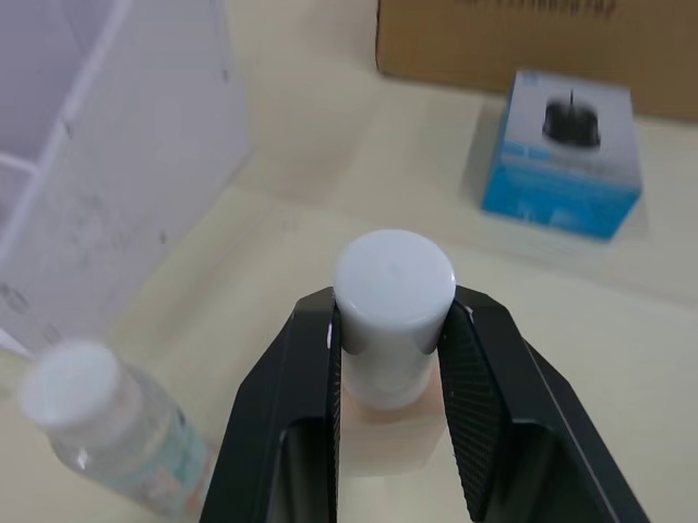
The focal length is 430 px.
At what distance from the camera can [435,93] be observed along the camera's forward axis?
37.9cm

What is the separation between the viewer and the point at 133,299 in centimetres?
24.3

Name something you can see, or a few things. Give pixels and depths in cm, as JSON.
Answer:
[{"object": "beige bottle", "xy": [393, 300], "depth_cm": 8.2}]

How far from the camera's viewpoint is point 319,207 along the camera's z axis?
29.1 cm

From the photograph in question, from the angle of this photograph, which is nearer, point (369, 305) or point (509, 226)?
point (369, 305)

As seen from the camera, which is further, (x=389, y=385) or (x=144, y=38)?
(x=144, y=38)

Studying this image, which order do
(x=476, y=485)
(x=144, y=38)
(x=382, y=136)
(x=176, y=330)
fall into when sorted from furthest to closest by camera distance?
1. (x=382, y=136)
2. (x=176, y=330)
3. (x=144, y=38)
4. (x=476, y=485)

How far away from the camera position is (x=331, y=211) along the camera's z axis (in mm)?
288

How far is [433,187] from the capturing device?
0.304 metres

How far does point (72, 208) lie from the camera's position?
18.6 cm

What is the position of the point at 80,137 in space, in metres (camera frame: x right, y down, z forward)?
(-0.114, -0.050, 0.179)

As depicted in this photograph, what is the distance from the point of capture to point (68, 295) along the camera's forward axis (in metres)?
0.198

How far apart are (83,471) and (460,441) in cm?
10.5

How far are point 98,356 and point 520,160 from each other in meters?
0.231

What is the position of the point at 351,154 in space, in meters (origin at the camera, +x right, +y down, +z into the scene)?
(0.001, -0.078, 0.327)

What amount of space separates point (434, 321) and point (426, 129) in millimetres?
291

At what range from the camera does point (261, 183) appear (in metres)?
0.306

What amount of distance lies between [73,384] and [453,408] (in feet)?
0.302
